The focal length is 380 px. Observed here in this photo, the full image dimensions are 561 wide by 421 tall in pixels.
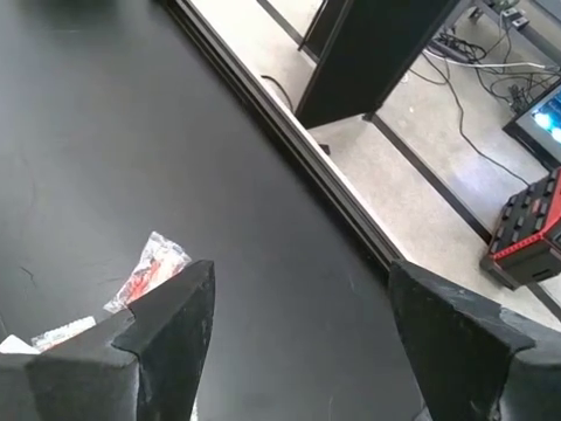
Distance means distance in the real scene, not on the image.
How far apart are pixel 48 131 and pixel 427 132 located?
1.991 meters

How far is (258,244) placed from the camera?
0.346 m

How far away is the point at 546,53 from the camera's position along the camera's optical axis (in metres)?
2.382

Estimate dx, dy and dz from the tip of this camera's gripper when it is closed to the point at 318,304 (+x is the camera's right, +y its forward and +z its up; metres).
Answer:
(0.026, 0.228, -0.064)

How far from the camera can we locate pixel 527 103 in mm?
2461

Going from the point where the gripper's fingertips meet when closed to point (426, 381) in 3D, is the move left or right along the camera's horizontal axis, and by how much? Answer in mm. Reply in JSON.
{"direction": "right", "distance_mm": 27}

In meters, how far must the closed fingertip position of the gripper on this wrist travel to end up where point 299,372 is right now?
0.220

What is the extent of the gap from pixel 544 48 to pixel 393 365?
110.33 inches

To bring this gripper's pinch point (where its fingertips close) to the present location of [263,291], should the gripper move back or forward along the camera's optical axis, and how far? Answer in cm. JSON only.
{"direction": "forward", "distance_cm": 21.6}

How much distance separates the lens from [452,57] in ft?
8.447

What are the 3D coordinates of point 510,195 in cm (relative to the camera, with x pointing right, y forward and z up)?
(118.2, 199.4, 7.5)

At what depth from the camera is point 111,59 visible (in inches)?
15.74

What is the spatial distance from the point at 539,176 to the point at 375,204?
4.007ft

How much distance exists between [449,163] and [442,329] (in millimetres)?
2066

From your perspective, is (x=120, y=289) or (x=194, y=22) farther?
(x=194, y=22)

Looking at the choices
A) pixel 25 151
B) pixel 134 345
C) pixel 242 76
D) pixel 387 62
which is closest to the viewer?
pixel 134 345

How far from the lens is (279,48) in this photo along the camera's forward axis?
1.956 metres

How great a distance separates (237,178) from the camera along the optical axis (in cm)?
37.7

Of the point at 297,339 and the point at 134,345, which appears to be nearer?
the point at 134,345

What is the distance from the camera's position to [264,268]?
1.104 feet

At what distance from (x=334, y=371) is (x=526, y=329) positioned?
0.268 metres

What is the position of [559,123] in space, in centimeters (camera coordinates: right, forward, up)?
(159.8, 222.4, 49.9)

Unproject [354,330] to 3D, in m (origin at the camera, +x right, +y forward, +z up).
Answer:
(0.065, 0.338, -0.106)

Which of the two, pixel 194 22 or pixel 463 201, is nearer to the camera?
pixel 194 22

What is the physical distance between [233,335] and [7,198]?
205mm

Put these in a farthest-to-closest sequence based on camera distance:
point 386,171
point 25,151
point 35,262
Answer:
point 386,171 → point 25,151 → point 35,262

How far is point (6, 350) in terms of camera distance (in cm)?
23.8
